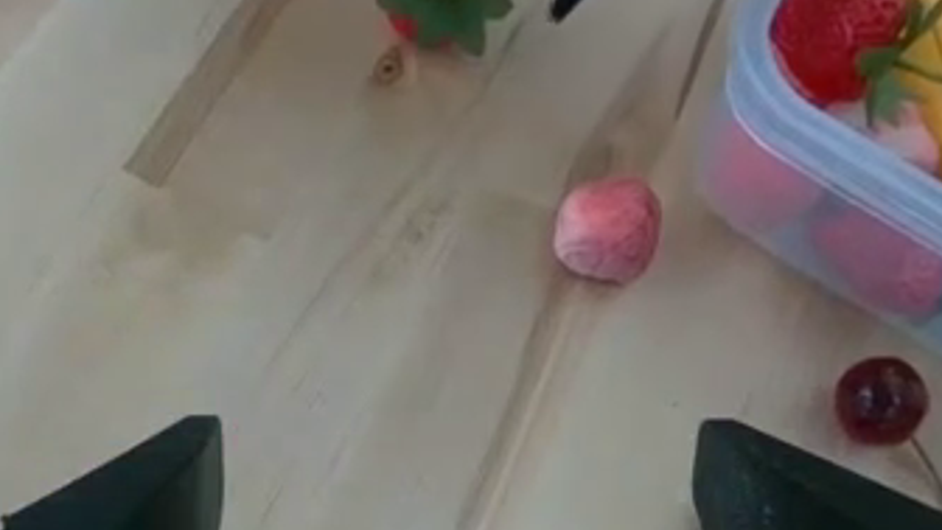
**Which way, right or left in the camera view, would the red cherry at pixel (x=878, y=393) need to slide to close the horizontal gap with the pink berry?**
left

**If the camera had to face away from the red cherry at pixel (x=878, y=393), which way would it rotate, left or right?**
left

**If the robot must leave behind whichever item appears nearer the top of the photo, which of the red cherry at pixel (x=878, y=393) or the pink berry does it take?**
the red cherry

